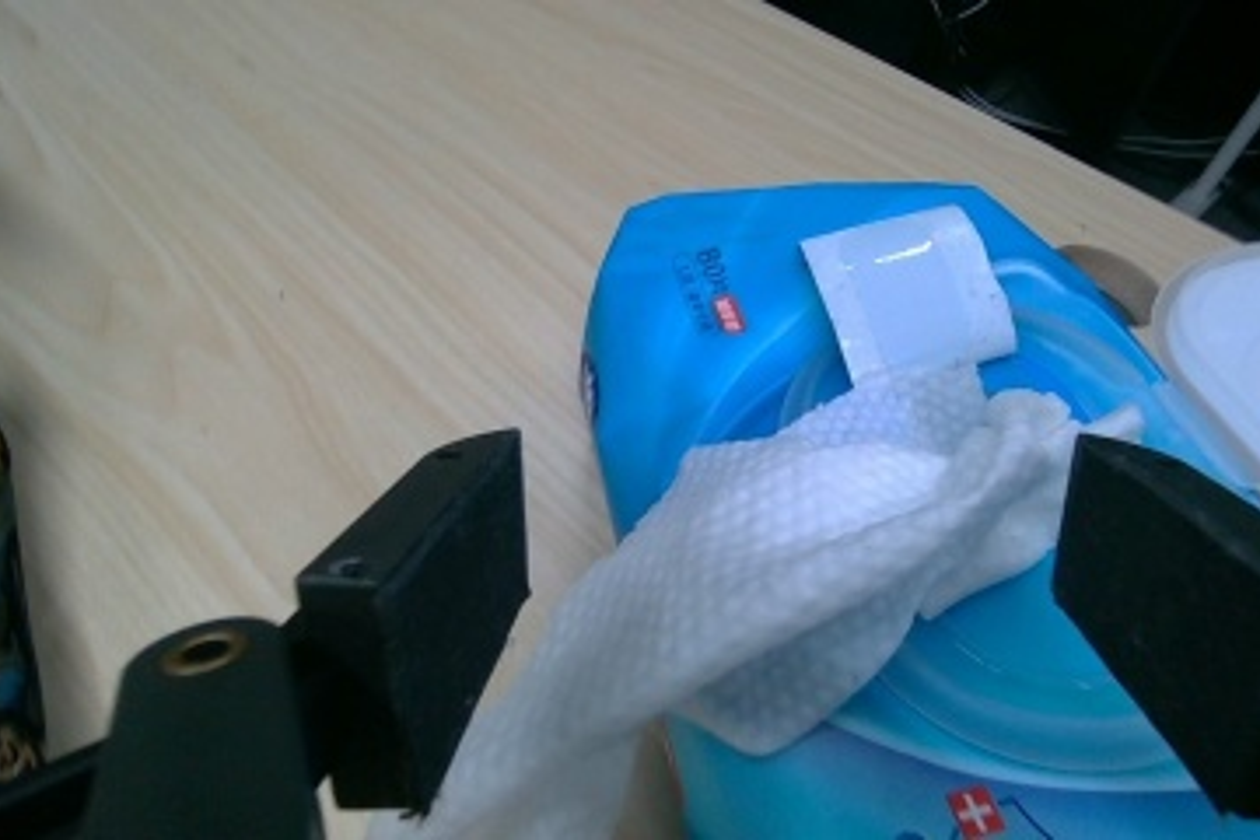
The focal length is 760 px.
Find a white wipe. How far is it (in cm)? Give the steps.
Position in the image: (904, 278)
Edge pixels: (830, 316), (993, 275)
Span in pixels = sqrt((993 - 830)**2 + (316 - 275)**2) = 168 px
Physical span ~ 3.7 cm
Distance = focal length * physical span / span in pixels = 760 * 3.7 / 168 = 16.7 cm
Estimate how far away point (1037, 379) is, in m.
0.16
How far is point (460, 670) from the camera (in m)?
0.07
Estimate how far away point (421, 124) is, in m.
0.31
